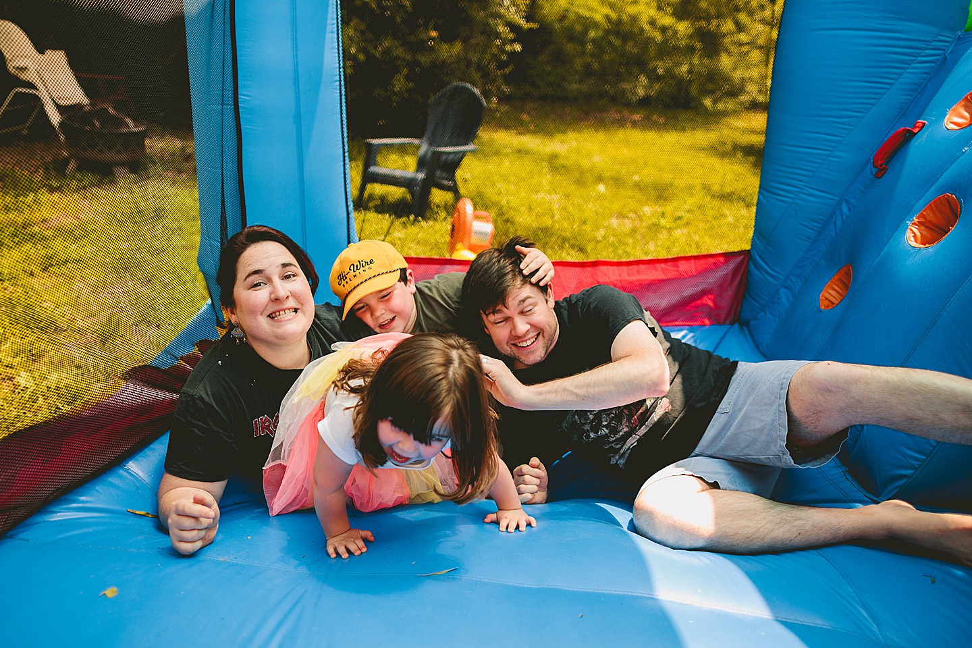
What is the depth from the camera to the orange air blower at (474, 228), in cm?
305.5
